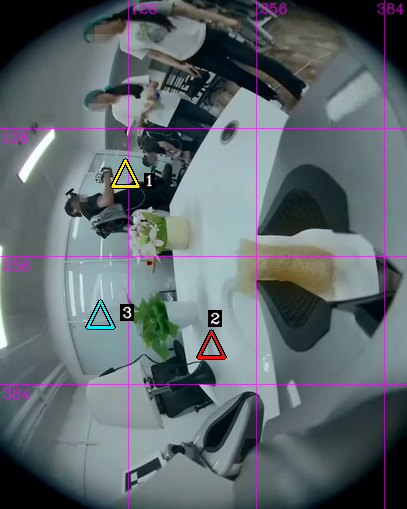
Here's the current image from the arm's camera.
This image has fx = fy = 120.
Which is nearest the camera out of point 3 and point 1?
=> point 3
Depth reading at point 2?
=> 29.3 centimeters
